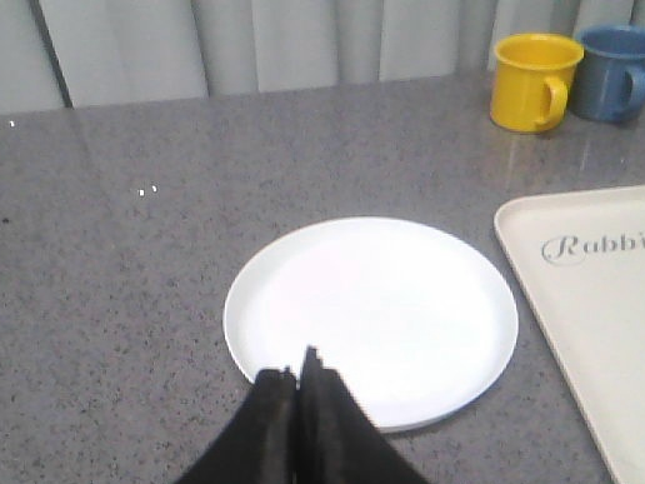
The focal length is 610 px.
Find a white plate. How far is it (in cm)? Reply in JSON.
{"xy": [404, 309], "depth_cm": 41.8}
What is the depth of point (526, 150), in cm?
55.4
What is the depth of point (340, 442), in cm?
8.9
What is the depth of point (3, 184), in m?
0.583
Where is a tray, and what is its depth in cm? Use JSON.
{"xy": [604, 259], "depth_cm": 43.4}
